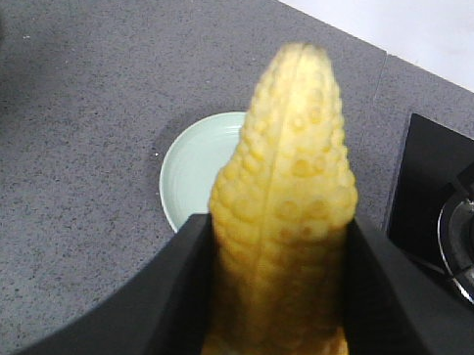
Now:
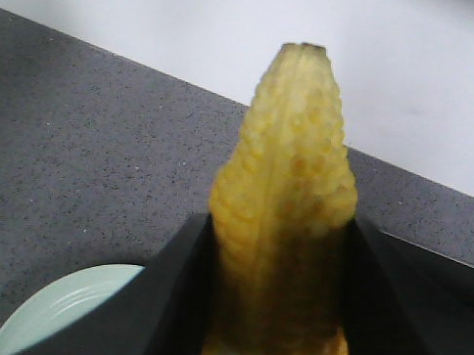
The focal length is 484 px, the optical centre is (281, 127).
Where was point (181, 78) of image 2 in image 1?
[285, 1]
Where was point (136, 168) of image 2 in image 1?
[255, 59]
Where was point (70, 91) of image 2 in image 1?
[204, 1]
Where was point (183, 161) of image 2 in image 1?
hidden
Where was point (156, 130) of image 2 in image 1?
[267, 36]
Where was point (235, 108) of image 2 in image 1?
[326, 27]
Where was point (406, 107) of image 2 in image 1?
[470, 25]
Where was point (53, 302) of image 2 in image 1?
[208, 131]
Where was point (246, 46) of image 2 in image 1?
out of view
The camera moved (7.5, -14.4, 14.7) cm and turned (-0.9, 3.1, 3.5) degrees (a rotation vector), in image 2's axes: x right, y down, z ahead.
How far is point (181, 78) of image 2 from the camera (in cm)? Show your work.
In image 1: (285, 1)
Lens distortion: small
Without the rotation = (285, 1) rotated by (0.9, -3.1, -3.5) degrees = (251, -7)
Shift in y = -7 − 78 = -85 px
Pixels from centre = -7 − 127 = -134 px
Depth = (focal length × move down − pixels from centre × move ahead) ÷ shift = (484 × (-14.4) − (-134) × 14.7) ÷ (-85) = (-6969.6 − (-1969.8)) ÷ (-85) = -4999.8 ÷ (-85) = 58.8 cm
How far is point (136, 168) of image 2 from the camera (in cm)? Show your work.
In image 1: (255, 59)
Lens distortion: small
Without the rotation = (255, 59) rotated by (0.9, -3.1, -3.5) degrees = (224, 53)
Shift in y = 53 − 168 = -115 px
Pixels from centre = 53 − 127 = -74 px
Depth = (focal length × move down − pixels from centre × move ahead) ÷ shift = (484 × (-14.4) − (-74) × 14.7) ÷ (-115) = (-6969.6 − (-1087.8)) ÷ (-115) = -5881.8 ÷ (-115) = 51.1 cm
